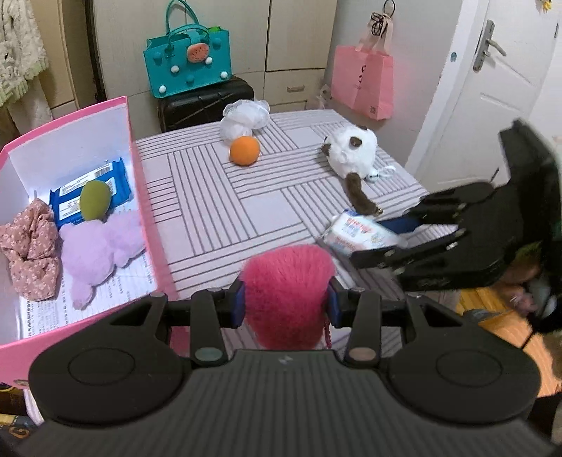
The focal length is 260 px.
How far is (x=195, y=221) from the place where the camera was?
0.943 feet

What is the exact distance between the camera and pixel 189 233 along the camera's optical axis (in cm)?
27.4

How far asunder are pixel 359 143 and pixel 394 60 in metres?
0.749

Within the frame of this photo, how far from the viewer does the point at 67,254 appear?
19.5 cm

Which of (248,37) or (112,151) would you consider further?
(248,37)

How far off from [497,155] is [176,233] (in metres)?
1.659

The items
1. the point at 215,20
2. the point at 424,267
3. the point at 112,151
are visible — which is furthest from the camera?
the point at 215,20

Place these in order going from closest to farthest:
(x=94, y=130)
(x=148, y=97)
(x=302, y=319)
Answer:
(x=302, y=319)
(x=94, y=130)
(x=148, y=97)

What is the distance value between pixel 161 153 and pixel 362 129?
0.298m

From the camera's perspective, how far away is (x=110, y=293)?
207 millimetres

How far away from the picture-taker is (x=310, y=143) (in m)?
0.419

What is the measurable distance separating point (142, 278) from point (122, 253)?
0.032 meters

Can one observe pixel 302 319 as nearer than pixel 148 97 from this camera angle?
Yes

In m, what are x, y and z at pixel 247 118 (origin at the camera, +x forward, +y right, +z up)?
(0.363, -0.053, 0.144)

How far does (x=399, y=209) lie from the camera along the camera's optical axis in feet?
1.112

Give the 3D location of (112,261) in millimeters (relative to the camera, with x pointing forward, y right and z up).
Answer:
(211, -165, -43)

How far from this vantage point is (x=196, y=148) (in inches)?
14.92

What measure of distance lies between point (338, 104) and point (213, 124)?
90.6cm

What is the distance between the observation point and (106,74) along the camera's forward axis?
2.335 feet

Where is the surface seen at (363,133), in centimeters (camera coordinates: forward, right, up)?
(33.1, 10.7, 11.2)

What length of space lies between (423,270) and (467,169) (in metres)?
1.320

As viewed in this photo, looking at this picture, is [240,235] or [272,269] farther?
[240,235]

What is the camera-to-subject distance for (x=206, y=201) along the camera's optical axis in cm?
30.9
